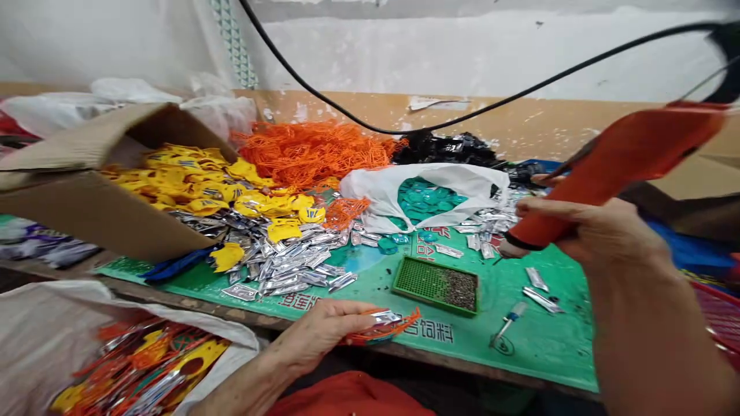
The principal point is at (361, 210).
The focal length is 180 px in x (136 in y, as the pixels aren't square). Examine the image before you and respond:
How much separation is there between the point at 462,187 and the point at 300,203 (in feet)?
1.549

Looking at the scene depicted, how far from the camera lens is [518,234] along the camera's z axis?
22.5cm

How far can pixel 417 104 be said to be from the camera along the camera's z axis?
69.8 cm

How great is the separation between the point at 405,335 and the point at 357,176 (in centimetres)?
47.9

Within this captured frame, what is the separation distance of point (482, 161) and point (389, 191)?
15.64 inches

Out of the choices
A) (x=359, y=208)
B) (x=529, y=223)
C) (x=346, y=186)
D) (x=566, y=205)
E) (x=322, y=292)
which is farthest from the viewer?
(x=346, y=186)

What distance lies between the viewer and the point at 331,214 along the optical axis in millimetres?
497

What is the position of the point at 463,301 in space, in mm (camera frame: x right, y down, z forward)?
(168, 199, 301)

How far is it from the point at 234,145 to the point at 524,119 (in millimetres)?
1028

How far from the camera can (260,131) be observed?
669mm

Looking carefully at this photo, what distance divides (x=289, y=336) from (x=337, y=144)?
0.684 metres

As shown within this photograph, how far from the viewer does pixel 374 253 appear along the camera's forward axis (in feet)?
1.341

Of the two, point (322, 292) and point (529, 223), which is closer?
point (529, 223)

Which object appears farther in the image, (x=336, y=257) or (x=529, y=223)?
(x=336, y=257)

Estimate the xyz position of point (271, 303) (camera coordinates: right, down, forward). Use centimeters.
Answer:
(-15.4, 21.0, 31.3)

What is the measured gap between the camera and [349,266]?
378 mm

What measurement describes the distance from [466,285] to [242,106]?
864mm

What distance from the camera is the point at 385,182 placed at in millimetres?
489

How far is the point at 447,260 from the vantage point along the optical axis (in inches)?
15.71

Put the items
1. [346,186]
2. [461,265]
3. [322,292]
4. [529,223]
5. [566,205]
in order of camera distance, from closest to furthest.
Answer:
[566,205], [529,223], [322,292], [461,265], [346,186]

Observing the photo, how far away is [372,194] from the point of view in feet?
1.596

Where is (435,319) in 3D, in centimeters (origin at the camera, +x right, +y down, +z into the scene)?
(12.0, 23.5, 29.7)

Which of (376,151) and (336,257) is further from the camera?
(376,151)
